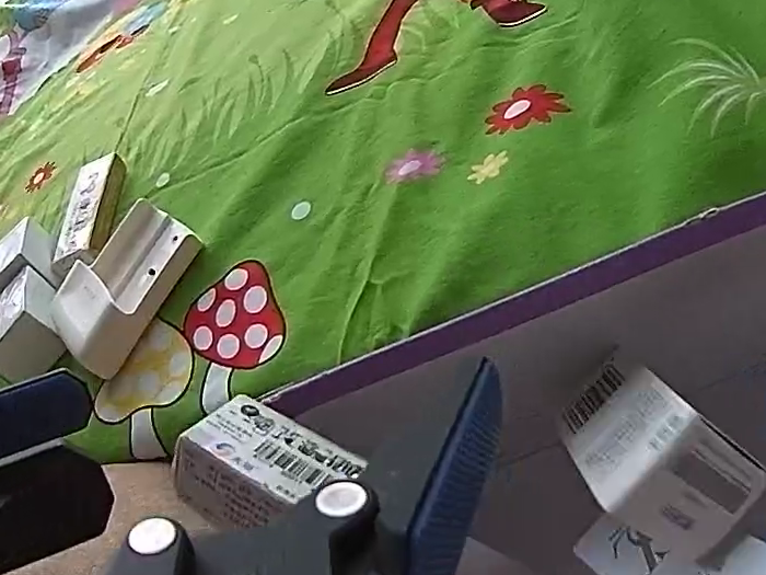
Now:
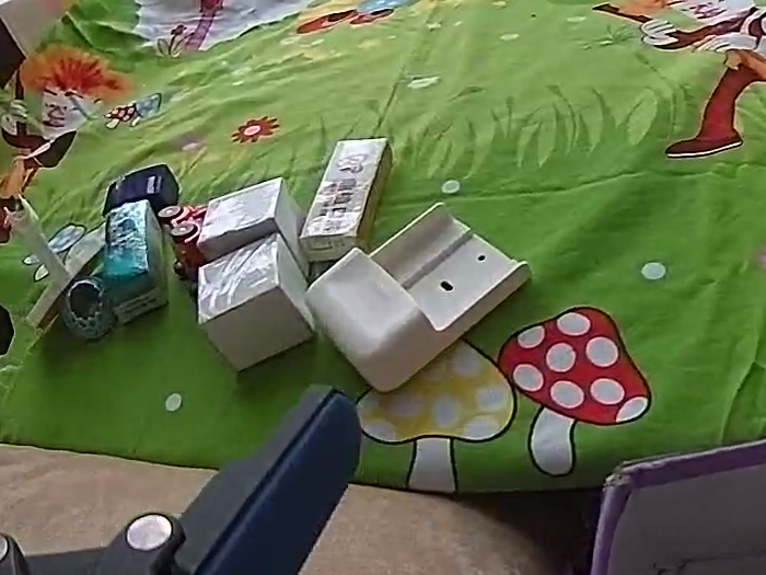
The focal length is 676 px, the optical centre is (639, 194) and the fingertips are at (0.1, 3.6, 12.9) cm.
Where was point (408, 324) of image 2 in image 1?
[104, 316]
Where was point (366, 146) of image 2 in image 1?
[99, 164]
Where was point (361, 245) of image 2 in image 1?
[88, 256]
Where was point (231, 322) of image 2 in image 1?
[4, 352]
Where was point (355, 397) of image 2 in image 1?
[92, 389]
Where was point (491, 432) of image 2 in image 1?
[176, 394]
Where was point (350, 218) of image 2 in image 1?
[84, 233]
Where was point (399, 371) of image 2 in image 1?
[111, 358]
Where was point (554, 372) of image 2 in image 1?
[220, 329]
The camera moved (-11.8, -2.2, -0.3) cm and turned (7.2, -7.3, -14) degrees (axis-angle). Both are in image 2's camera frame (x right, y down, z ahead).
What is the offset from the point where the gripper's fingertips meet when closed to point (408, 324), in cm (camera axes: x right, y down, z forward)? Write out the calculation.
Same point in image 1: (104, 316)
Lens distortion: too large to triangulate
Depth ≈ 23.7 cm
Right of the camera ≈ -8.6 cm
Down from the camera ≈ 4.8 cm
From the fingertips = (right, down, depth) − fingertips = (-8.6, 4.8, 23.7) − (0.1, 3.6, 12.9) = (-8.7, 1.2, 10.8) cm
Between the fingers? no
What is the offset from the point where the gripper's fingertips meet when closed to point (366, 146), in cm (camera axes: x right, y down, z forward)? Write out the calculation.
Same point in image 1: (99, 164)
Lens distortion: too large to triangulate
Depth ≈ 34.5 cm
Right of the camera ≈ -14.8 cm
Down from the camera ≈ -2.6 cm
From the fingertips = (right, down, depth) − fingertips = (-14.8, -2.6, 34.5) − (0.1, 3.6, 12.9) = (-14.9, -6.2, 21.6) cm
Between the fingers? no
